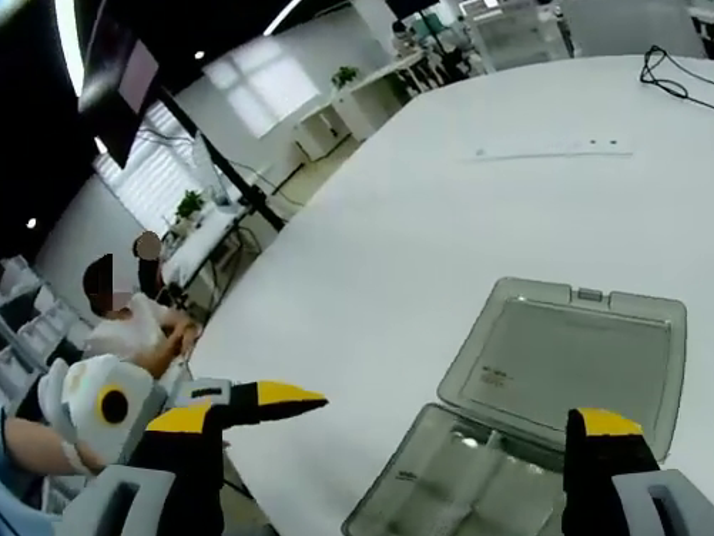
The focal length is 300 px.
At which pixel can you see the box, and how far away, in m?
[473, 501], 0.153 m

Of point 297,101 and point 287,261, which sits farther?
point 297,101

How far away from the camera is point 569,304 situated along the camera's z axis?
0.186 metres

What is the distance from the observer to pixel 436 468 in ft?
0.617

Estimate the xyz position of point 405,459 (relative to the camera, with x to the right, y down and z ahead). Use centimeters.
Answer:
(3.0, 13.2, 17.5)

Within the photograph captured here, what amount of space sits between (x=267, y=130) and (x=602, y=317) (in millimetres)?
5261

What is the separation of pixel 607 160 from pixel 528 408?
0.346 metres

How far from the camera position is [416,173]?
1.808ft

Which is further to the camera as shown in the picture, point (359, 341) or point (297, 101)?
point (297, 101)

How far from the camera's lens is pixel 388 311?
342 millimetres

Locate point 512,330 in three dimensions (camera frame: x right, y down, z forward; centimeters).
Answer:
(11.9, 4.8, 20.6)

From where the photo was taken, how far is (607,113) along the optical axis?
1.092 feet

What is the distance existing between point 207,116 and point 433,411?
5.270 m

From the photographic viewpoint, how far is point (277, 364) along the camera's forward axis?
1.312ft

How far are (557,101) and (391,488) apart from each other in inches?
27.16

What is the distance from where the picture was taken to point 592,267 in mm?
215

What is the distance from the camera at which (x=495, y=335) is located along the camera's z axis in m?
0.212

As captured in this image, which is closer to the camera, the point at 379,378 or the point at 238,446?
the point at 379,378
